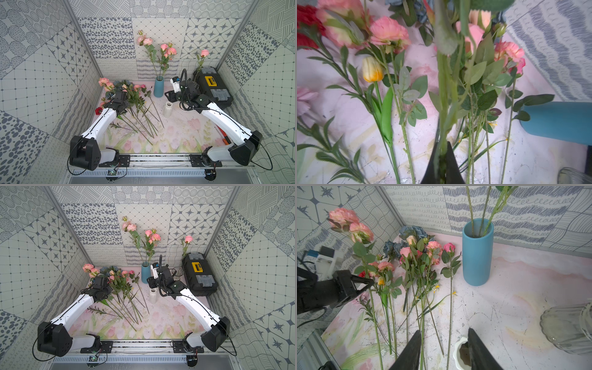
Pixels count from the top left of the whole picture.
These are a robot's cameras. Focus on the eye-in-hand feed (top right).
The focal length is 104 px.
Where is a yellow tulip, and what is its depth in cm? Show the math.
Pixel: (372, 69)
Edges: (370, 56), (374, 81)
Span in pixels = √((374 − 370)² + (81 − 56)²) = 25 px
Real span ≈ 4.3 cm
Distance from the camera = focal length × real span ÷ span in pixels = 104 × 4.3 ÷ 25 = 17.9 cm
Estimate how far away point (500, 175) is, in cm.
28.3
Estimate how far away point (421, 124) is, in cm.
22.8
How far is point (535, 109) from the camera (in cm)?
29.2
